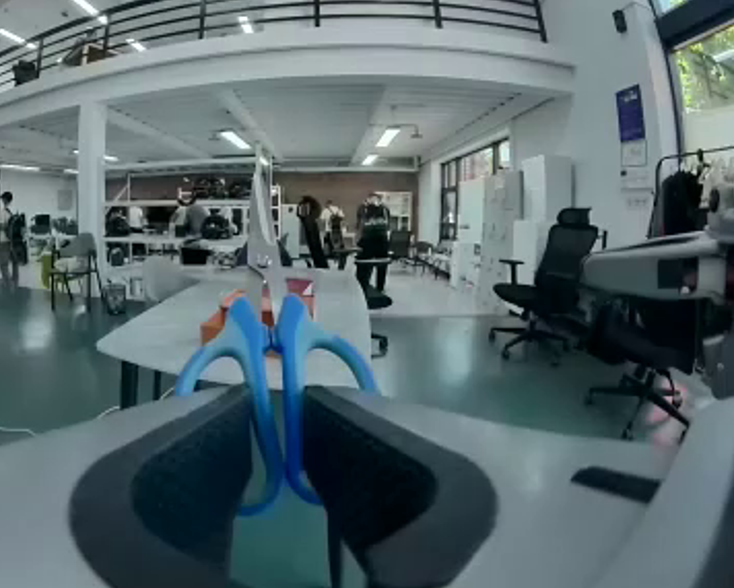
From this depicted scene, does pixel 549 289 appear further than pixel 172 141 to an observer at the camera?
No

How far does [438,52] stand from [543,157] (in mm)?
1528

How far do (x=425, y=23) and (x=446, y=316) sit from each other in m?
3.21

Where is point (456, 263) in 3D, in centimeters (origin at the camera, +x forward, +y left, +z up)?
(565.6, -159.3, 51.7)

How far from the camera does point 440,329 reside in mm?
3119

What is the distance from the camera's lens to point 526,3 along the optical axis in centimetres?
258.7

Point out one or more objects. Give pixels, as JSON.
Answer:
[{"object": "scissors", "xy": [281, 333]}]

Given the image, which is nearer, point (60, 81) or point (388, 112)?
point (60, 81)

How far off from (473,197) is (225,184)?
4.33 m

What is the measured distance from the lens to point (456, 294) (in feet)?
16.31

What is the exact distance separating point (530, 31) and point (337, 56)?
227.3 centimetres

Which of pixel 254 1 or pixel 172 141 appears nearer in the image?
pixel 254 1

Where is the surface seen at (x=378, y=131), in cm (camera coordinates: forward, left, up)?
(482.7, -29.5, 267.6)

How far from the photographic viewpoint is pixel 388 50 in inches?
97.60

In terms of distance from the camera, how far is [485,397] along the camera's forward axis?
1.95m

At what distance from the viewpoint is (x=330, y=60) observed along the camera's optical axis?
243.9 centimetres

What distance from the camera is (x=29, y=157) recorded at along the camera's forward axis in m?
2.92

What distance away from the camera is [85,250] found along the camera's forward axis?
234.3 centimetres
